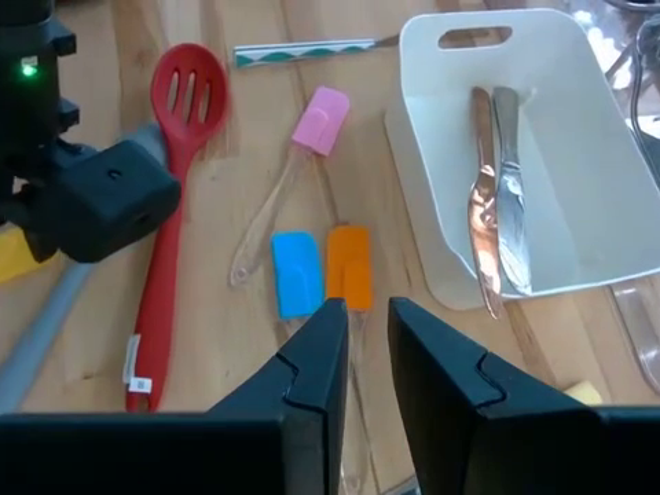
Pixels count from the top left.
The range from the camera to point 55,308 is 0.282 m.
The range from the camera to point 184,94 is 0.341 m.
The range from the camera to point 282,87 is 0.363 m.
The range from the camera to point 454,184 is 0.349 m.
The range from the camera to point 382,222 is 0.333 m.
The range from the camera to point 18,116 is 0.203 m.
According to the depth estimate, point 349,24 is 0.393 m from the camera.
